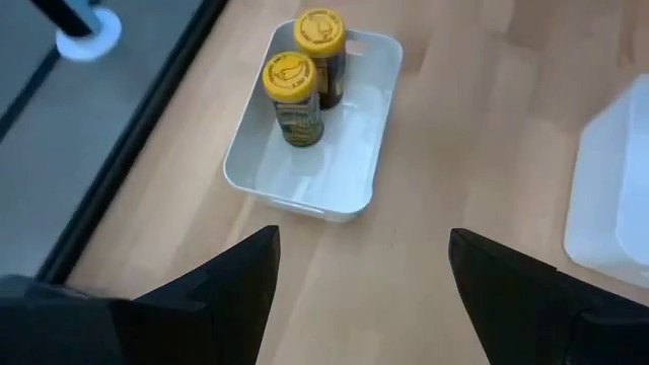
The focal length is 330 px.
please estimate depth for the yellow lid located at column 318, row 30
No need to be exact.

roughly 12 inches

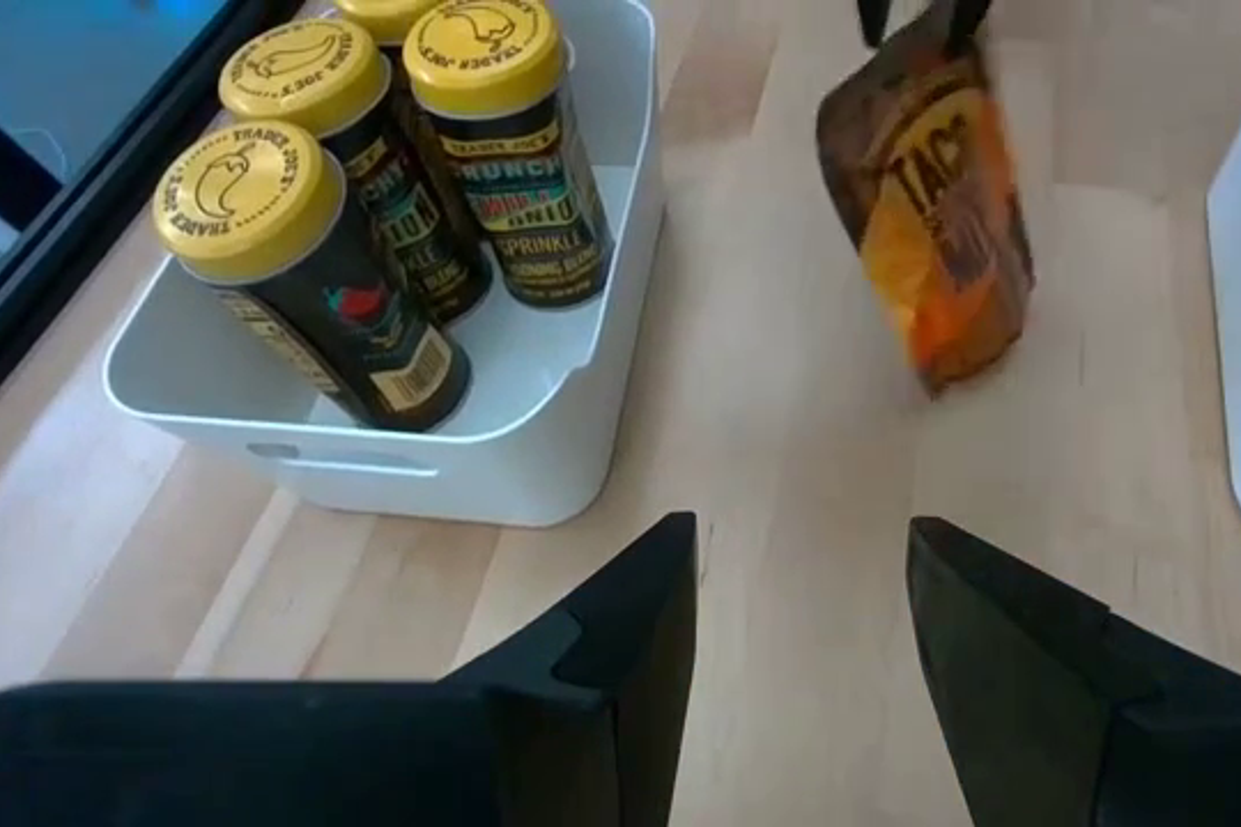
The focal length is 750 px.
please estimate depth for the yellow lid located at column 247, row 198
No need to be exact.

roughly 8 inches

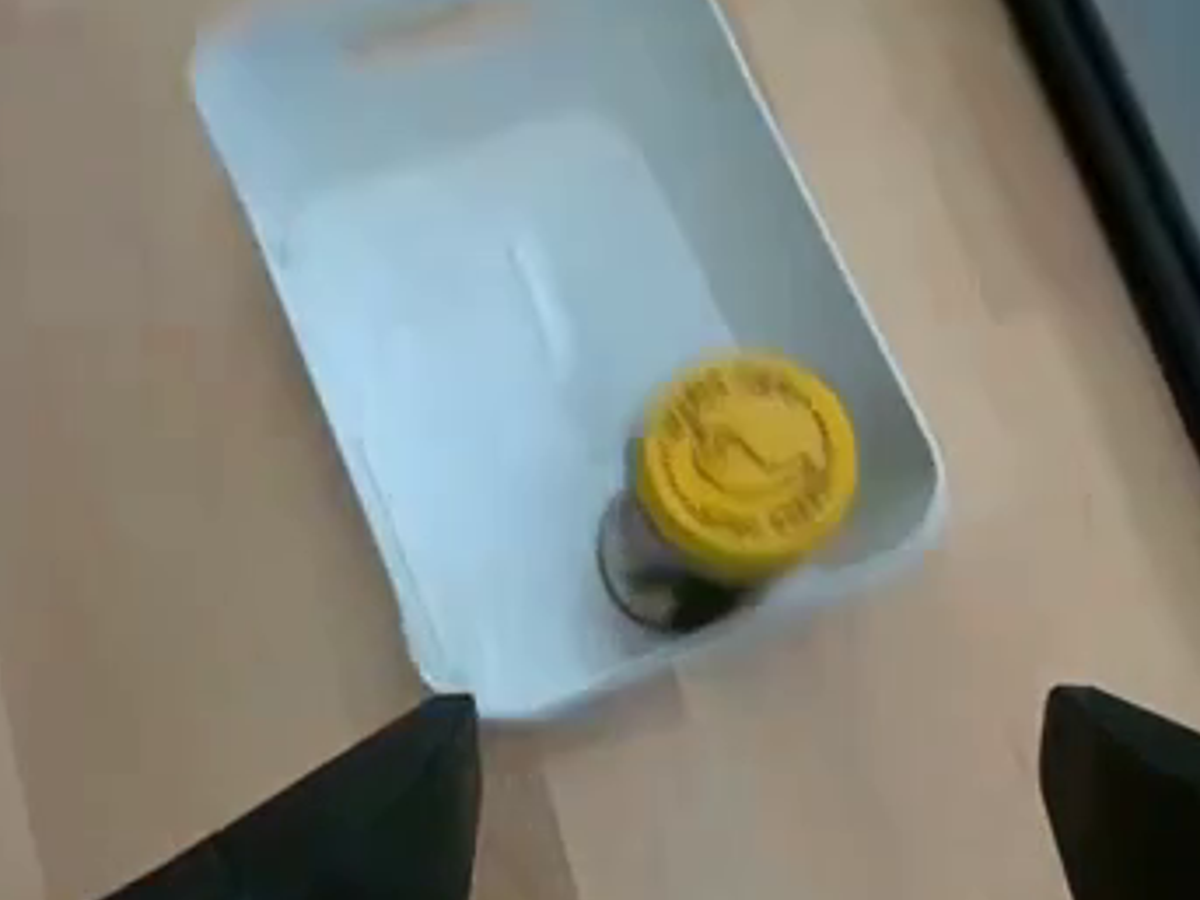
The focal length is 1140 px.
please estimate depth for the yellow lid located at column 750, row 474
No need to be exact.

roughly 10 inches

